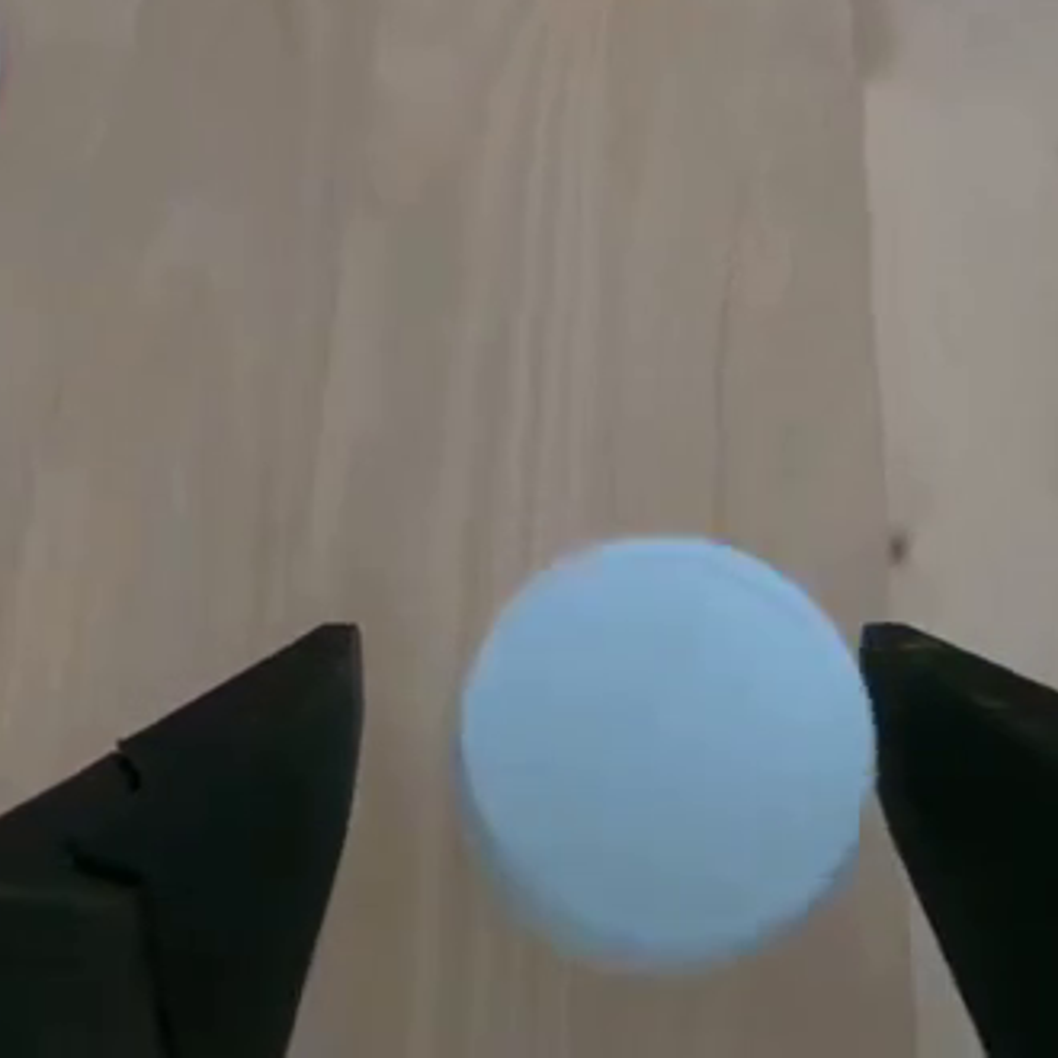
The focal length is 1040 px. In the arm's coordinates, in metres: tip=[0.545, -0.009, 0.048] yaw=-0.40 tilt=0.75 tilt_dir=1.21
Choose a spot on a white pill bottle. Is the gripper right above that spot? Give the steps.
White pill bottle: pixel (668, 745)
Spot straight below the gripper: (603, 662)
Gap right in the image ~ 0.004 m
Gap up in the image ~ -0.011 m
Image right, in the arm's axes = (cos(yaw), sin(yaw)) = (cos(-0.40), sin(-0.40)) = (0.921, -0.389)
Image up, in the arm's axes = (-sin(yaw), cos(yaw)) = (0.389, 0.921)
Move = gap right * image right + gap up * image up = 0.004 * (0.921, -0.389) + (-0.011) * (0.389, 0.921) = (-0.001, -0.012) m
Target = tip + move = (0.545, -0.009) + (-0.001, -0.012) = (0.544, -0.021) m
Length of the move = sqrt((-0.001)**2 + (-0.012)**2) = 0.012 m
Lined up (within 0.02 m)? 0.012 < 0.02, so yes
